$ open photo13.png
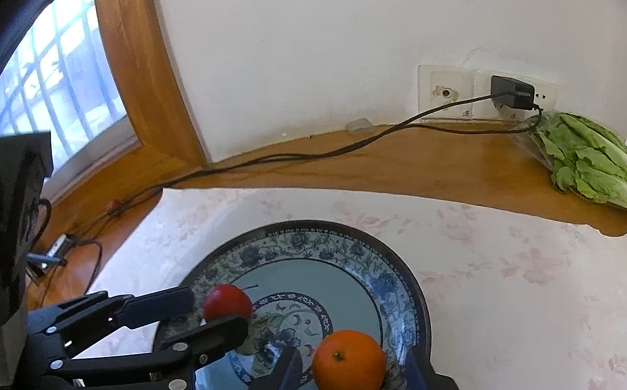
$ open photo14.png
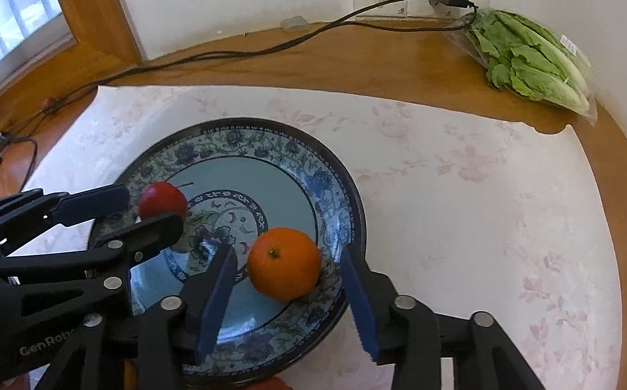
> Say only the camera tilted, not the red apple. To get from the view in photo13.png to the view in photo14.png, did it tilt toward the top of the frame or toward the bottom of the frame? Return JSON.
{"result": "toward the bottom of the frame"}
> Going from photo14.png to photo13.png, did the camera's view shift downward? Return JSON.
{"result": "no"}
